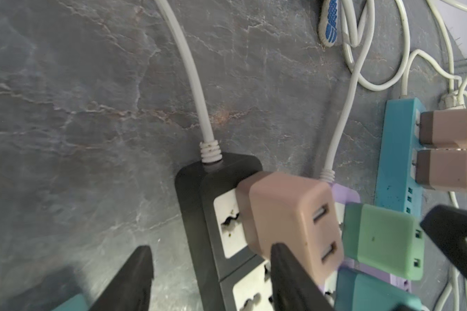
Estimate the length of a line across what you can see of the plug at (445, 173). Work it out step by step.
Real size ≈ 4.4 cm
Endpoints: (445, 190), (447, 149)
Apparent size = √((447 − 445)² + (190 − 149)²) = 41 px
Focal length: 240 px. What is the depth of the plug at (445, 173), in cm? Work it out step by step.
Distance = focal length × real size / apparent size = 240 × 4.4 / 41 = 25.8 cm
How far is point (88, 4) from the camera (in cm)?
13.1
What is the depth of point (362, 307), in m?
0.173
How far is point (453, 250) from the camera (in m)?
0.106
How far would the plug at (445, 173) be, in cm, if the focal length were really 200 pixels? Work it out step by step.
Distance = focal length × real size / apparent size = 200 × 4.4 / 41 = 21.5 cm
